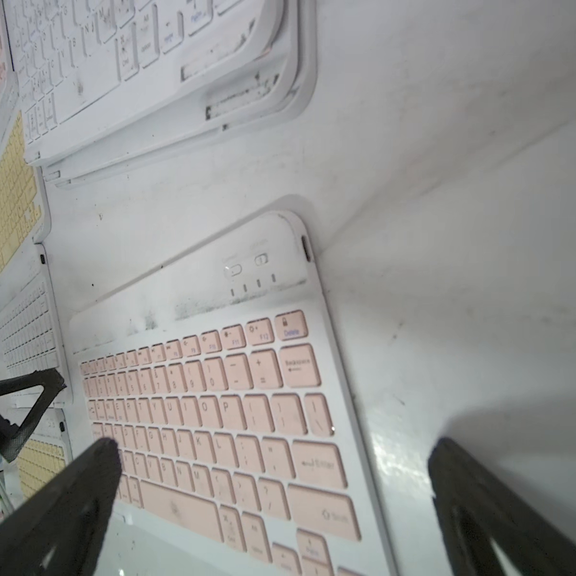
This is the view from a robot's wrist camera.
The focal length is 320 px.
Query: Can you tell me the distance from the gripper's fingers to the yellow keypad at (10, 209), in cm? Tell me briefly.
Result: Around 41.3 centimeters to the yellow keypad at (10, 209).
